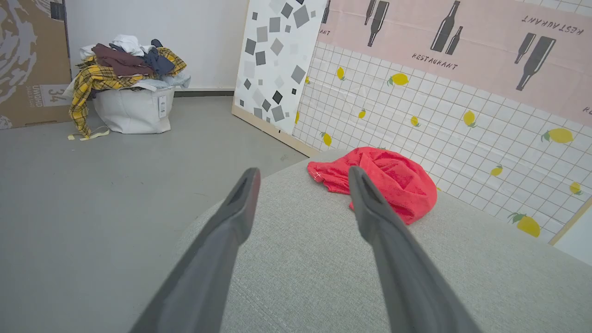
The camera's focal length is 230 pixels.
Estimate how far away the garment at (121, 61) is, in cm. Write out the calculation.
Real size ≈ 10.2 cm
Edges: (117, 75), (125, 52)
Apparent size = sqrt((125 - 117)^2 + (75 - 52)^2) = 24 px
Distance = focal length * real size / apparent size = 230 * 10.2 / 24 = 97.8 cm
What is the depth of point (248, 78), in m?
1.455
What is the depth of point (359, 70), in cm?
105.1
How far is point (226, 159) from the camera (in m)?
1.113
